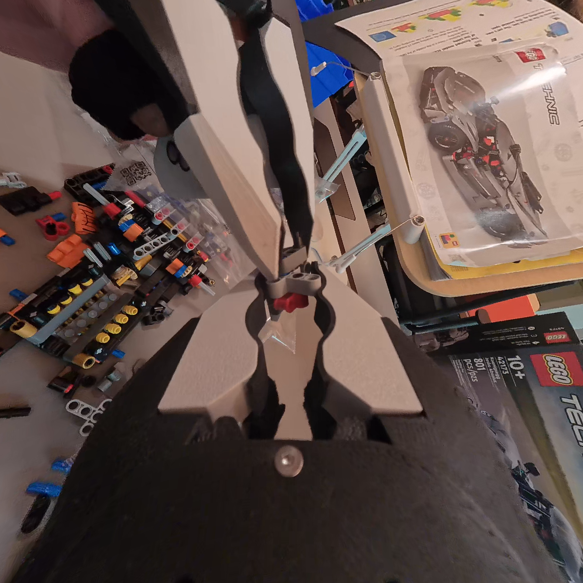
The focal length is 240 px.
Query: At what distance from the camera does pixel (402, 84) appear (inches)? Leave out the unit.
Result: 11.0
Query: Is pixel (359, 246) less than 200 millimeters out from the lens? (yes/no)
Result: No.
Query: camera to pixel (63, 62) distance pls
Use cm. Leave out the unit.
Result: 10.2
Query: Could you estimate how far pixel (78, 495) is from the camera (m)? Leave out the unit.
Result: 0.047
